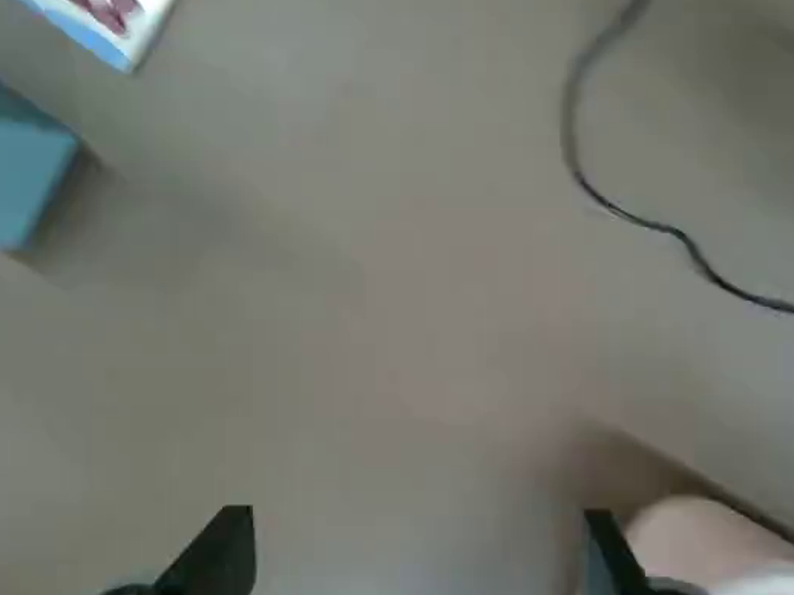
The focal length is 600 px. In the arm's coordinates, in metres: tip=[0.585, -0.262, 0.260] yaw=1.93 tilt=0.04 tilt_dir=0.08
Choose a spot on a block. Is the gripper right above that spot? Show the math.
Block: at (5, 181)
Spot straight below the gripper: (450, 337)
Gap right in the image: about -0.266 m
Gap up in the image: about 0.105 m
Image right, in the arm's axes = (cos(yaw), sin(yaw)) = (cos(1.93), sin(1.93)) = (-0.352, 0.936)
Image up, in the arm's axes = (-sin(yaw), cos(yaw)) = (-0.936, -0.352)
Move = gap right * image right + gap up * image up = -0.266 * (-0.352, 0.936) + 0.105 * (-0.936, -0.352) = (-0.005, -0.286) m
Goal = tip + move = (0.585, -0.262) + (-0.005, -0.286) = (0.580, -0.548) m
Distance to move = sqrt((-0.005)^2 + (-0.286)^2) = 0.286 m
Lined up (within 0.02 m)? 0.286 >= 0.02, so no
